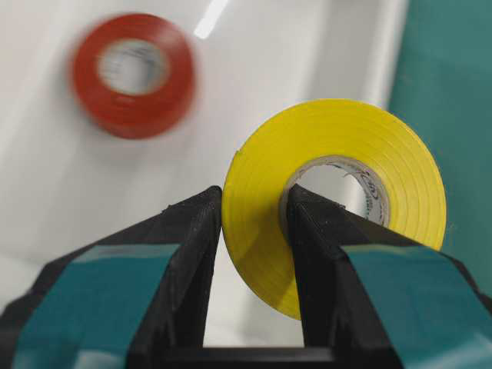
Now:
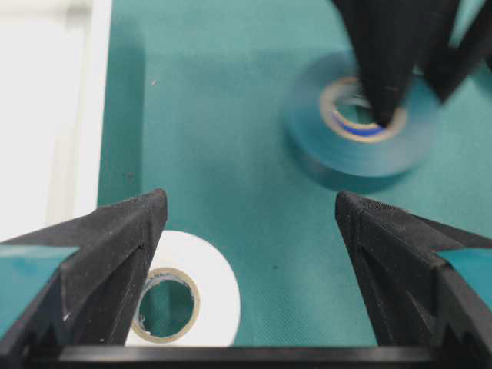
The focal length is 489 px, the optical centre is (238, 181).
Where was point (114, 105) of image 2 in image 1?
hidden
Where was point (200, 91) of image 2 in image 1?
[454, 107]
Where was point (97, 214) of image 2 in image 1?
on the gripper
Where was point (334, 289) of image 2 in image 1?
out of view
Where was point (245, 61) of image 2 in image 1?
out of view
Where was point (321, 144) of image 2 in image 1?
out of view
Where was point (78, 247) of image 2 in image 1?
on the gripper
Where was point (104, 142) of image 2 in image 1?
hidden
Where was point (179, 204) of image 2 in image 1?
hidden
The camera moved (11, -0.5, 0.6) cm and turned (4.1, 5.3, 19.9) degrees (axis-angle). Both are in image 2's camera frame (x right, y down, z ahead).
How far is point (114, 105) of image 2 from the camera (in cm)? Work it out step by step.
In image 1: hidden, so can't triangulate
Depth by eye ≈ 30.7 cm
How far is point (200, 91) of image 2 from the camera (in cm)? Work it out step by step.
In image 1: (454, 107)
Lens distortion: small
Corrected for the turn = (454, 107) rotated by (-4.1, -5.3, -19.9) degrees = (370, 85)
Disparity in x = 370 − 200 = 170 px
Pixels from centre = 370 − 238 = 132 px
Depth = (focal length × move right − pixels from centre × move ahead) ÷ disparity = (489 × 11 − 132 × 0.6) ÷ 170 = (5379 − 79.2) ÷ 170 = 5299.8 ÷ 170 = 31.2 cm
